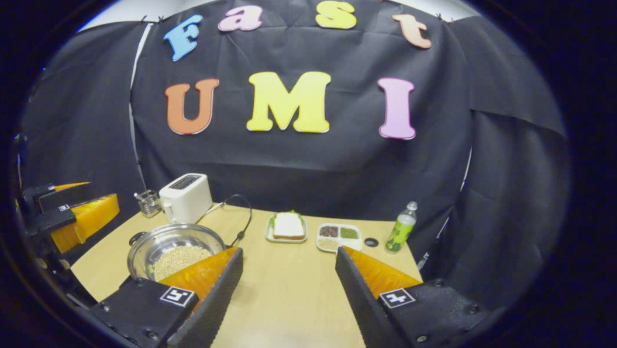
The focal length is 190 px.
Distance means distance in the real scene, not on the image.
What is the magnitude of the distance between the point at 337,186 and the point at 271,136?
1.260 ft

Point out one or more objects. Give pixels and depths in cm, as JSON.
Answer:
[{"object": "green bottle", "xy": [400, 235], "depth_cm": 51.5}, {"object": "sandwich", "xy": [288, 227], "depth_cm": 62.9}, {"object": "pot", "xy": [175, 250], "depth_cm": 34.8}, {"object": "wooden counter", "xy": [294, 290], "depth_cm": 40.5}]

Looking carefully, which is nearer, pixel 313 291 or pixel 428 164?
pixel 313 291

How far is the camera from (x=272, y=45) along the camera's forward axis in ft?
2.174

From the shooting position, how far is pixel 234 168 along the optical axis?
2.738 feet

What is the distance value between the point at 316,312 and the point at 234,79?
3.355 feet

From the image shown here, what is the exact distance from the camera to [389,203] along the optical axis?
2.818 ft

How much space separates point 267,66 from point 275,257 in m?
0.864

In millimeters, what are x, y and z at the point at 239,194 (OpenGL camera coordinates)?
(-338, -116, -878)

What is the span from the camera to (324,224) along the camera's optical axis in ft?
2.278

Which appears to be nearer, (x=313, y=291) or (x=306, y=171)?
(x=313, y=291)

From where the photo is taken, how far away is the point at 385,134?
0.749m

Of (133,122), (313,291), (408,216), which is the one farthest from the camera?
(133,122)

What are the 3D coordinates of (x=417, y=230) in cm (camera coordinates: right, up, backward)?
(62.5, -35.2, -89.6)

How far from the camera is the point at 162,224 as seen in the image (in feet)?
1.756

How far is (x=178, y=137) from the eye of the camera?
744 mm

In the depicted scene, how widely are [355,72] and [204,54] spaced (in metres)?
0.726

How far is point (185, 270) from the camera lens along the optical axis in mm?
86
